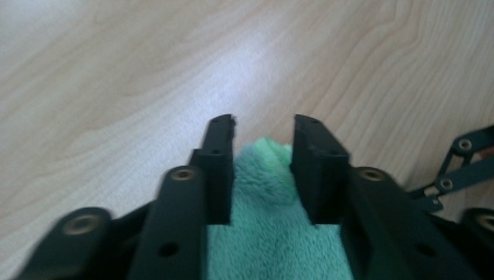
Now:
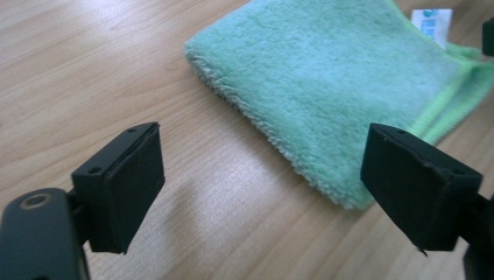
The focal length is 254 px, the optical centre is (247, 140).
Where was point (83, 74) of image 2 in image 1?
out of view
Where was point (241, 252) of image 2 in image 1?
out of view
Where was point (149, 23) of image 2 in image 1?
out of view
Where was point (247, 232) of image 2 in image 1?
out of view
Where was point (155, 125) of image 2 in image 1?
on the gripper
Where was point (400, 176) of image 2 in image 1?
on the gripper
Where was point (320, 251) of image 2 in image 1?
out of view
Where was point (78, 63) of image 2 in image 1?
out of view
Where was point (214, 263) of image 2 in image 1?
out of view
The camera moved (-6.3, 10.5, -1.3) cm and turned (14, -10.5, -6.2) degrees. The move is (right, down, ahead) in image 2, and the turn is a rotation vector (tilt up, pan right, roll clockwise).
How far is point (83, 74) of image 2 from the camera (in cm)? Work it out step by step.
Same point in image 1: out of view, so can't triangulate
Depth by eye ≈ 15.3 cm
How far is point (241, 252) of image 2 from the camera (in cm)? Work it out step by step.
Same point in image 1: out of view, so can't triangulate
Depth by eye ≈ 11.1 cm
